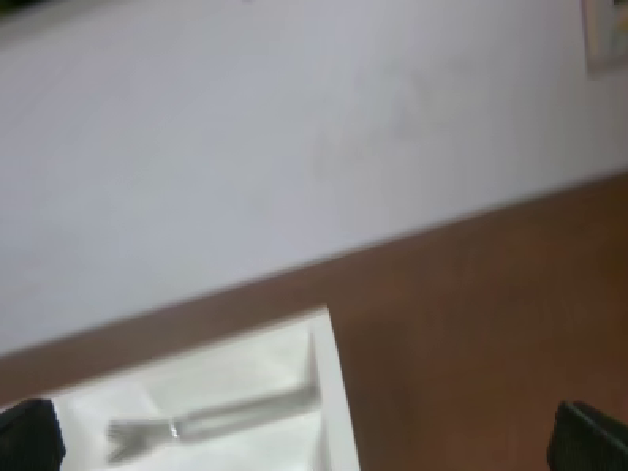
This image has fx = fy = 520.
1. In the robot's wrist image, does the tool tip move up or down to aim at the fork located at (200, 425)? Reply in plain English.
To be aimed dead at the fork located at (200, 425), I should move in my camera view down.
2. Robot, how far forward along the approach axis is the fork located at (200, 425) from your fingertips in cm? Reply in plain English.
Along the tool axis, the fork located at (200, 425) sits beyond the tool tip by 27.2 cm.
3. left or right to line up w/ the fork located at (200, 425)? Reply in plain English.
The lateral correction needed for the fork located at (200, 425) is to the left.
